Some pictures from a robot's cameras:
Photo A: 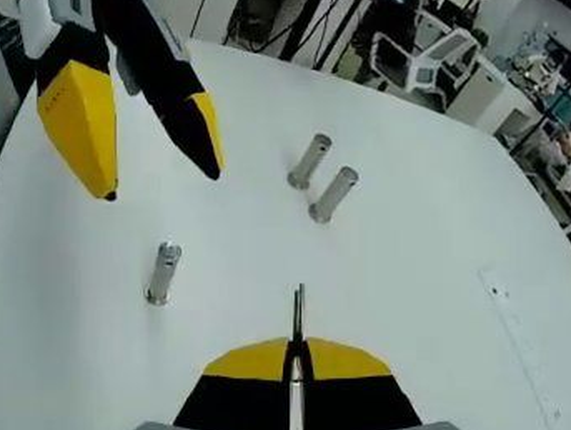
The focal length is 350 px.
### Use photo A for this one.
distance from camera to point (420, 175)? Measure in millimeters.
543

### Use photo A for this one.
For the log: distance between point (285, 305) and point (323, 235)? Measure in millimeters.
98

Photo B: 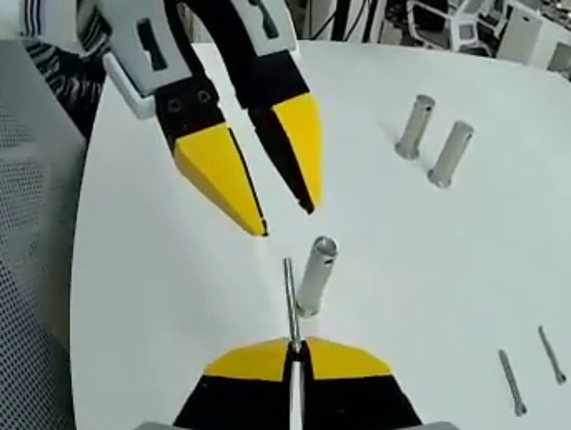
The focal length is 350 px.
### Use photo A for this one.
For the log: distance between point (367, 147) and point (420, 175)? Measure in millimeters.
106

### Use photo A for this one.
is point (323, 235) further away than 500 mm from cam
nope

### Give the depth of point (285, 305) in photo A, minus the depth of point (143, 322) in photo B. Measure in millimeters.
92

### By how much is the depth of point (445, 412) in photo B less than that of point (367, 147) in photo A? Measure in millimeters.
347

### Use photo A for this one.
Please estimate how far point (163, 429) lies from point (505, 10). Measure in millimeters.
6612

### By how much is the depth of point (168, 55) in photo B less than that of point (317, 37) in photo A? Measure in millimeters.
1848

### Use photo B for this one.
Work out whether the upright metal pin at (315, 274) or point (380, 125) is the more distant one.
point (380, 125)

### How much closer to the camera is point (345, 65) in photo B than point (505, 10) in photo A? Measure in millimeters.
3846

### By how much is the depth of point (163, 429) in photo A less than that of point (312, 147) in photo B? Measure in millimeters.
86

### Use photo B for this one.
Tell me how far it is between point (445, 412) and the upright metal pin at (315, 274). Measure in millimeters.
121

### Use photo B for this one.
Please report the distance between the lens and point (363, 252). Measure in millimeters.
252

